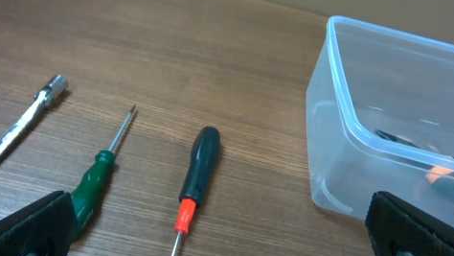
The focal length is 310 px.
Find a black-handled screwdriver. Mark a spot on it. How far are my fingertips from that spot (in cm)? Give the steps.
Where the fingertips would meet: at (220, 206), depth ≈ 9.5 cm
Black-handled screwdriver: at (207, 144), depth ≈ 26.9 cm
Forward = object depth − fingertip depth = 26.9 − 9.5 = 17.4 cm
Right of the fingertips ≈ -1.3 cm
Down from the fingertips ≈ 0.7 cm
Distance = √(forward² + right² + down²) = √(17.4² + (-1.3)² + 0.7²) = 17.5 cm
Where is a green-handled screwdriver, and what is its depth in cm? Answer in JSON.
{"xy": [87, 192], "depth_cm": 22.0}
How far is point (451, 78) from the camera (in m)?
0.33
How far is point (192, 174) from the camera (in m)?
0.24
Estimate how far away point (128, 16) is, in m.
0.44
